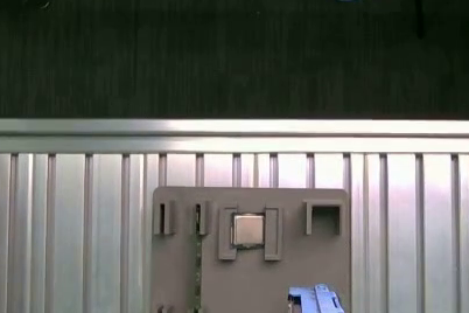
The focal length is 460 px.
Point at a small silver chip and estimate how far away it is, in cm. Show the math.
Location: (246, 224)
Edges: (247, 214), (247, 247)
Size in the image = 247 - 214 = 33 px
Real size: about 3.4 cm
Distance from the camera = focal length * real size / size in the image = 460 * 3.4 / 33 = 47.4 cm
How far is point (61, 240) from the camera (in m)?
0.487
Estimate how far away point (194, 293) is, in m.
0.479
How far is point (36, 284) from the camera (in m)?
0.484
